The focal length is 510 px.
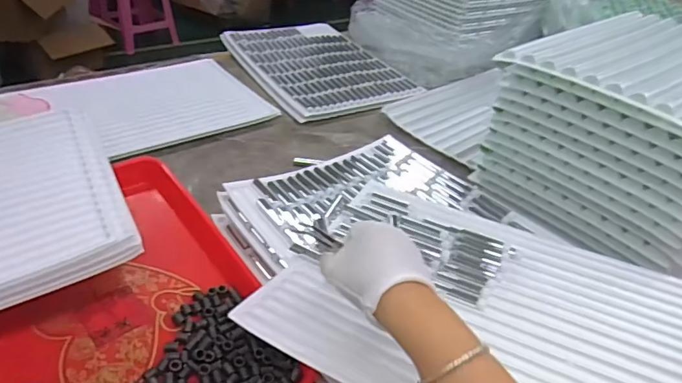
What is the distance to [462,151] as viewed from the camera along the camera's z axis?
99.5cm

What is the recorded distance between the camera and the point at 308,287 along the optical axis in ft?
1.800

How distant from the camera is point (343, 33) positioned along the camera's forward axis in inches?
58.99

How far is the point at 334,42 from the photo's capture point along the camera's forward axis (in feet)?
4.750

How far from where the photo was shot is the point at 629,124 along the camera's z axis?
0.621 m

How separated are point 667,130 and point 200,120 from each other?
81.0 cm

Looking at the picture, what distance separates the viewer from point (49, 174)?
62.4 cm

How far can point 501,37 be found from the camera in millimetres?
1235

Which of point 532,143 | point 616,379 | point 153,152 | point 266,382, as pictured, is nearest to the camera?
point 616,379

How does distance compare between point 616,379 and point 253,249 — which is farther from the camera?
point 253,249

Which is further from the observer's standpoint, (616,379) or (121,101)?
(121,101)

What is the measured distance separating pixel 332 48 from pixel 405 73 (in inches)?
8.87

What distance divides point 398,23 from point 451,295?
0.975 metres

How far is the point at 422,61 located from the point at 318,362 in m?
1.004

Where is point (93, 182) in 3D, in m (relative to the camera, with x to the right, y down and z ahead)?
(-0.297, -0.010, 0.613)

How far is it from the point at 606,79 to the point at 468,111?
479 mm

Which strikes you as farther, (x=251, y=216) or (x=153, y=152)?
(x=153, y=152)

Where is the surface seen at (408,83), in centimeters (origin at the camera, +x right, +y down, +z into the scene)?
(16.5, -26.2, 124.2)

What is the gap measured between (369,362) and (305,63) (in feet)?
3.145

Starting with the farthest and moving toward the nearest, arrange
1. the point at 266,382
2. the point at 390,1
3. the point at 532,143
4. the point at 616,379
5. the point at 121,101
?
the point at 390,1
the point at 121,101
the point at 532,143
the point at 266,382
the point at 616,379

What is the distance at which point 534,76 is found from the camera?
68.3cm

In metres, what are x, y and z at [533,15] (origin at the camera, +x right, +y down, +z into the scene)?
(0.505, -0.462, 1.338)

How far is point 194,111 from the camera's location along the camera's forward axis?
3.508 feet
